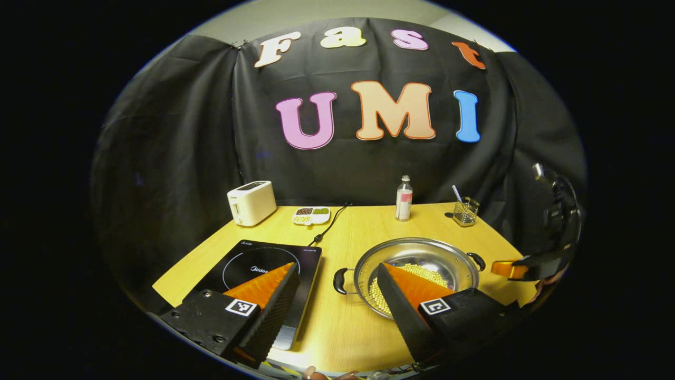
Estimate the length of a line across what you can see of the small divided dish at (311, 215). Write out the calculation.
Real size ≈ 15.8 cm
Edge pixels: (292, 216), (329, 215)
Size in pixels = √((329 - 292)² + (216 - 215)²) = 37 px
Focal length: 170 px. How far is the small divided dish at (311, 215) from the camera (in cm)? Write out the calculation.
Depth = focal length × real size / size in pixels = 170 × 15.8 / 37 = 72.6 cm
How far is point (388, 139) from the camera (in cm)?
66.7
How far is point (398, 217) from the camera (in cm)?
62.3
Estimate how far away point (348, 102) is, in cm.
62.9
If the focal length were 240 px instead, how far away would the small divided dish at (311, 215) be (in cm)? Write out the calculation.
Depth = focal length × real size / size in pixels = 240 × 15.8 / 37 = 102.5 cm
